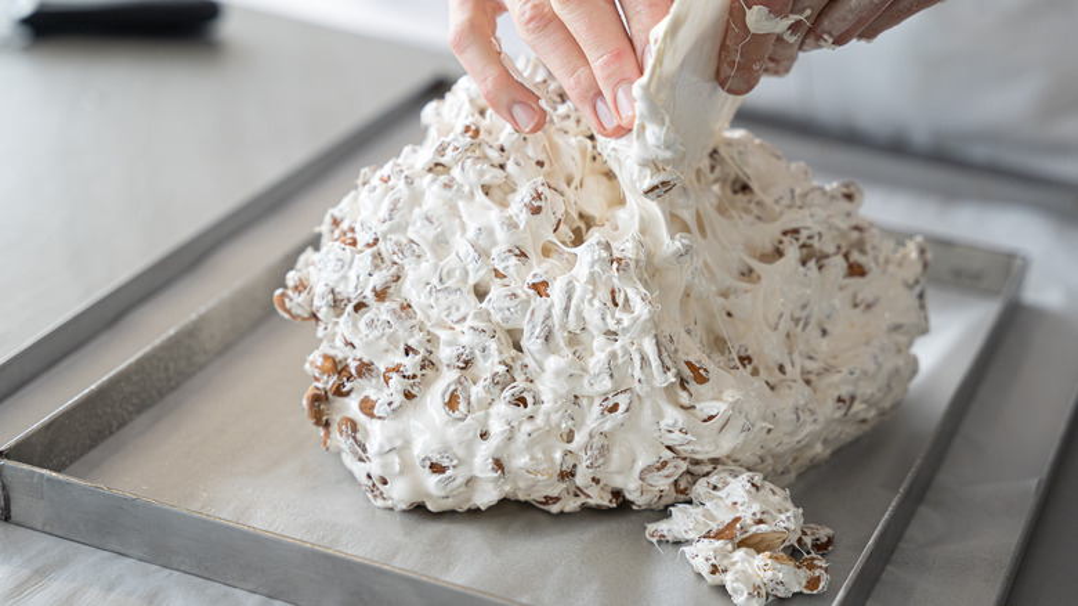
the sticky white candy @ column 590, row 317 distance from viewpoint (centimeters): 72.6
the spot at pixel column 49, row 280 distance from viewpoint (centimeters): 92.8
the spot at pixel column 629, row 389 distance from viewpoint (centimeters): 73.1
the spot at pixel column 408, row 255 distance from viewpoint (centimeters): 75.8
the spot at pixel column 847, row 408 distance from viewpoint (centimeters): 79.4
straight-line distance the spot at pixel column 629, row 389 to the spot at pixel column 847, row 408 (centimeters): 12.3
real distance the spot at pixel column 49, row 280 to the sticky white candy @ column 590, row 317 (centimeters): 35.1
